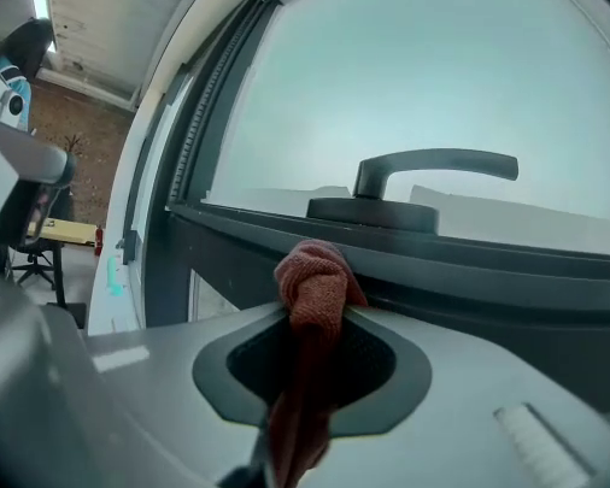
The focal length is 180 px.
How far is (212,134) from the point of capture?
1.178ft

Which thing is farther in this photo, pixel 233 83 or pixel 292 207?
pixel 233 83

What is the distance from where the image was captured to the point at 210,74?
32.3 cm

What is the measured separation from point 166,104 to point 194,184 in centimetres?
204.9

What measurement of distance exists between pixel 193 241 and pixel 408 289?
0.30m

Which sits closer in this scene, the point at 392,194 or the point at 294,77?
the point at 392,194

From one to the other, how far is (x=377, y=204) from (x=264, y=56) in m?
0.53

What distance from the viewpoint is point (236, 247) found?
0.634 ft

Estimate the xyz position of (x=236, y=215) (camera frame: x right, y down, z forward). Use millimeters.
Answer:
(-81, -33, 208)

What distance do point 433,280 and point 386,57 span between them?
28.0 centimetres

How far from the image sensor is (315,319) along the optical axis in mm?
84

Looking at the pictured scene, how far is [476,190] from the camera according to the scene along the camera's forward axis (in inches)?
4.52

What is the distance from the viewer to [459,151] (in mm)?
90

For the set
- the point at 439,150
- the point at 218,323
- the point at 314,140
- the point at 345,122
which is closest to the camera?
the point at 218,323

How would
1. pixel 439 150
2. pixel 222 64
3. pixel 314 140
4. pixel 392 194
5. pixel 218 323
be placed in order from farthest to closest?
pixel 222 64, pixel 314 140, pixel 392 194, pixel 439 150, pixel 218 323

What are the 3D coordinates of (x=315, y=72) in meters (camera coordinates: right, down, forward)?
(0.013, -0.284, 0.225)

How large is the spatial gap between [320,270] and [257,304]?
0.10 m

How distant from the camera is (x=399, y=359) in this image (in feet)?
0.17

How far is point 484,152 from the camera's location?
0.259ft

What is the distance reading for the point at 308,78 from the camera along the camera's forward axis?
0.23m

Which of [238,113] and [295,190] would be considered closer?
[295,190]

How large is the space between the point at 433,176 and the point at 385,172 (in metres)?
0.05

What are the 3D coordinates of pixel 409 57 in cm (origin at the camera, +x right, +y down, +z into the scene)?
(13.1, -23.2, 13.5)
